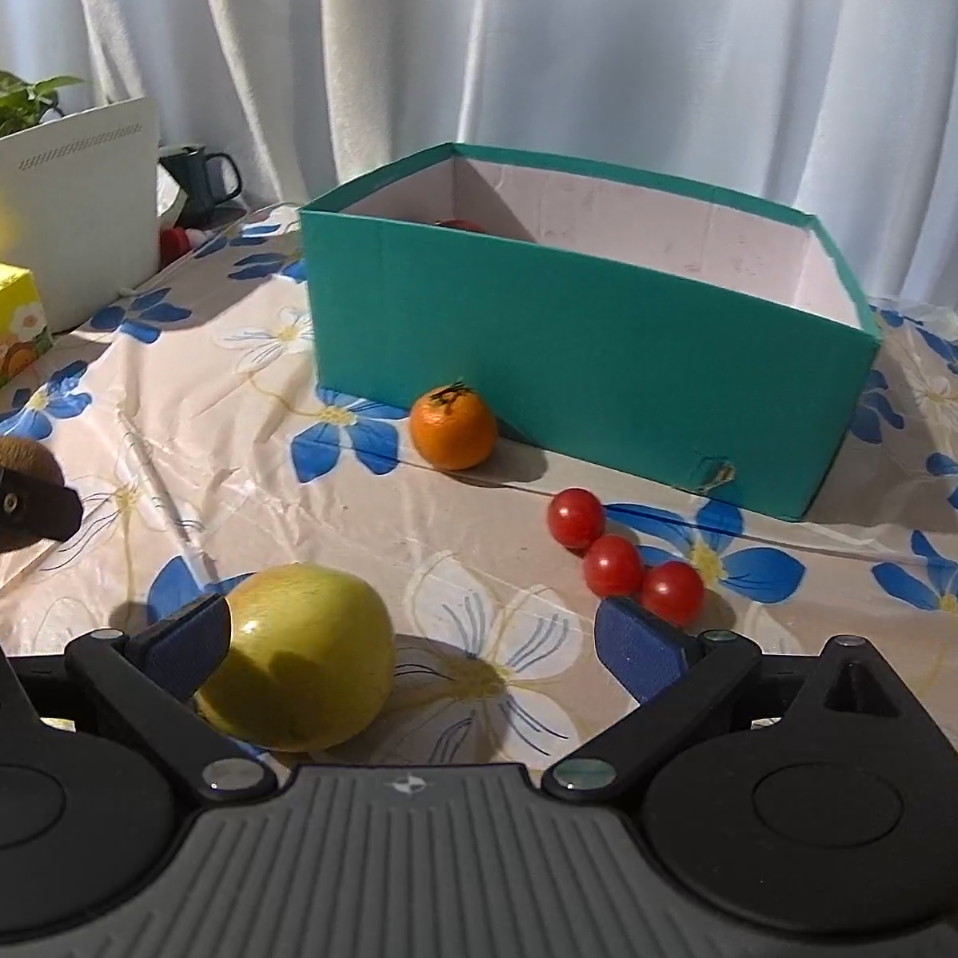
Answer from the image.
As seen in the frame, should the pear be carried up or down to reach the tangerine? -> up
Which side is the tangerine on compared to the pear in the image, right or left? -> right
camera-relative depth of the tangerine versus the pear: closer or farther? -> farther
